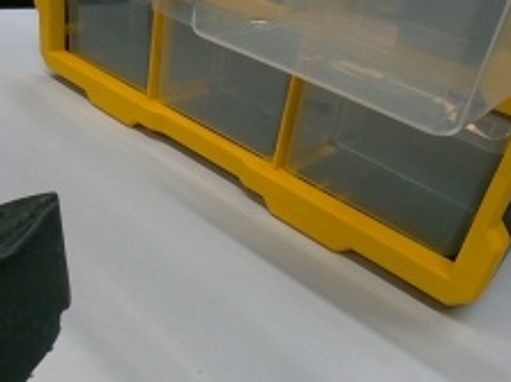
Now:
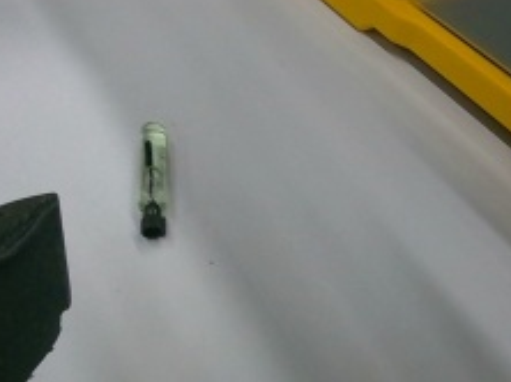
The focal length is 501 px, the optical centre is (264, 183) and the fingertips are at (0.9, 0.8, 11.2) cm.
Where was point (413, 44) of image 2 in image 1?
[164, 128]
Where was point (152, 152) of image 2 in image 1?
out of view
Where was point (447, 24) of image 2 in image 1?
[187, 113]
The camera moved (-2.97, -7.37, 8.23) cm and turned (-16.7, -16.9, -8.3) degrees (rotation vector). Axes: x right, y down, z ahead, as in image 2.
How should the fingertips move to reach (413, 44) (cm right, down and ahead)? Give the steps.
Match in image 1: (164, 128)
Lens distortion: small
With the camera's turn undone = (164, 128) rotated by (16.7, 16.9, 8.3) degrees = (333, -32)
Disparity in x = 333 − 413 = -80 px
Pixels from centre = 333 − 264 = 69 px
Depth = (focal length × move right − pixels from centre × move ahead) / disparity = (501 × (-2.97) − 69 × 8.23) / (-80) = (-1487.97 − 567.87) / (-80) = -2055.84 / (-80) = 25.7 cm
Right of the camera = (x − centre x) × depth / focal length = (413 − 264) × 25.7 / 501 = 7.6 cm
Down from the camera = (y − centre y) × depth / focal length = (44 − 183) × 25.7 / 501 = -7.1 cm
From the fingertips = (right, down, depth) − fingertips = (7.6, -7.1, 25.7) − (0.9, 0.8, 11.2) = (6.7, -7.9, 14.5) cm
Between the fingers? no
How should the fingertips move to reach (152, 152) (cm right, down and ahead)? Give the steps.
Match in image 1: out of view, so can't triangulate
Estimated depth ≈ 19.6 cm
Right of the camera = (x − centre x) × depth / focal length = (152 − 264) × 19.6 / 501 = -4.4 cm
Down from the camera = (y − centre y) × depth / focal length = (152 − 183) × 19.6 / 501 = -1.2 cm
From the fingertips = (right, down, depth) − fingertips = (-4.4, -1.2, 19.6) − (0.9, 0.8, 11.2) = (-5.3, -2.0, 8.4) cm
Between the fingers? no
